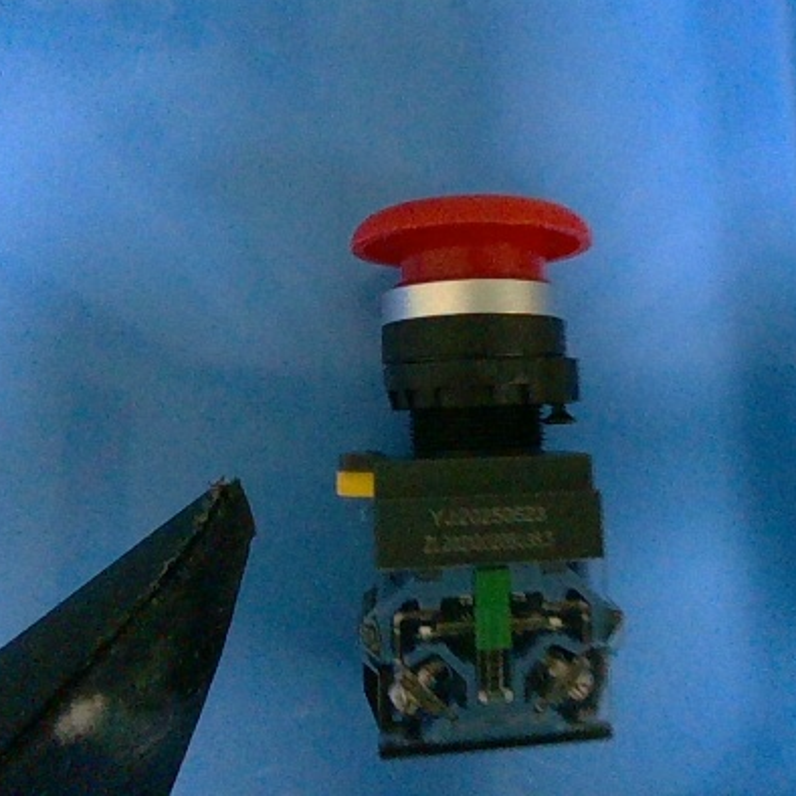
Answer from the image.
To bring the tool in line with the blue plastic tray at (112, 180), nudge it left.
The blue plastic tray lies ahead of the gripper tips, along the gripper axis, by 6 centimeters.
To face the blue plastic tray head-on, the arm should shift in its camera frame up.
